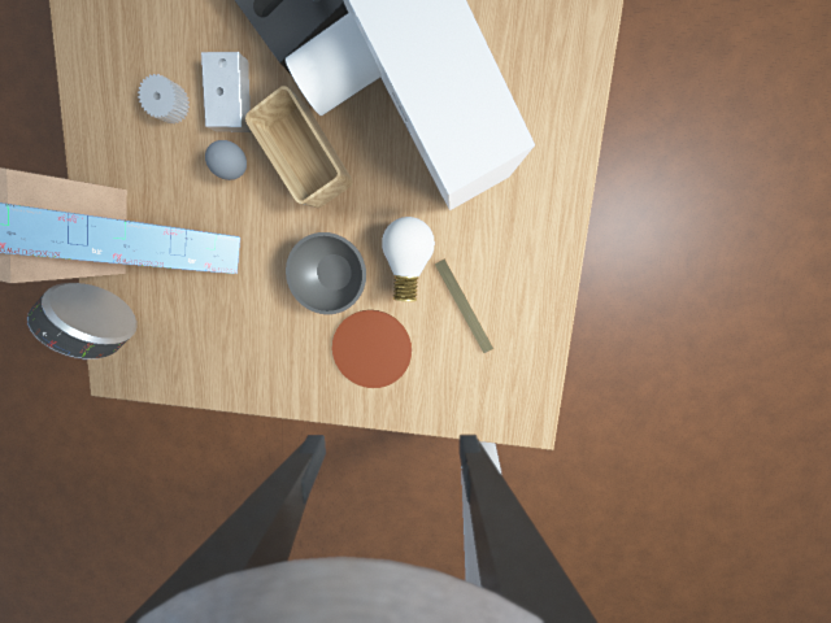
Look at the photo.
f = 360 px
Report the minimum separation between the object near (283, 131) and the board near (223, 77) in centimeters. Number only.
1.9
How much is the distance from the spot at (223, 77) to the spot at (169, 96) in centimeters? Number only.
6.1
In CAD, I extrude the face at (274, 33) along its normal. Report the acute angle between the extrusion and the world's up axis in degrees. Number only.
0
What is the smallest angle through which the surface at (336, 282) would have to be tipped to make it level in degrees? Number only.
1
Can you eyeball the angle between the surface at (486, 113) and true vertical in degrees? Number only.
90
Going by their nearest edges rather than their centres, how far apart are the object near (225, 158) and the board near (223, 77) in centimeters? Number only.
1.4
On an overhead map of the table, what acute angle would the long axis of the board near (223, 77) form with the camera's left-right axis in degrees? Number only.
88
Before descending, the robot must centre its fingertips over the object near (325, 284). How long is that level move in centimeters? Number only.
11.7
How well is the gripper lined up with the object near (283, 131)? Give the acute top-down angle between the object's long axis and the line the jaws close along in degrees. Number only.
59
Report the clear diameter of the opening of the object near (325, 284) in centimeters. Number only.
7.7
